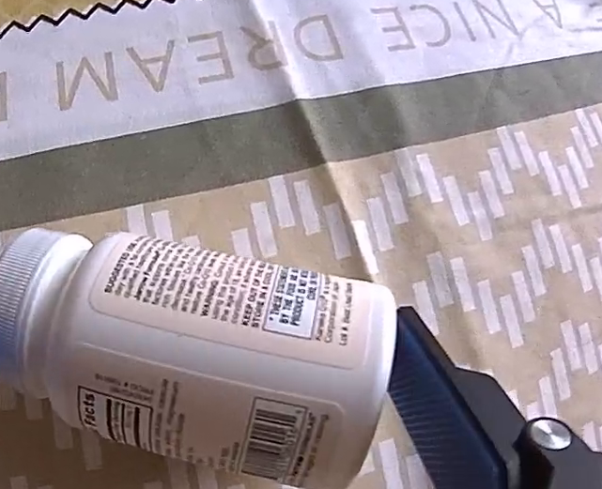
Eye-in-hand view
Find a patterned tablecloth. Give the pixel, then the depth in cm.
(x=88, y=114), 16.0 cm
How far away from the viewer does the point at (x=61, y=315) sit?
About 10.2 cm.
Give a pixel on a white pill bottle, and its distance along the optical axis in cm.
(x=201, y=349), 10.2 cm
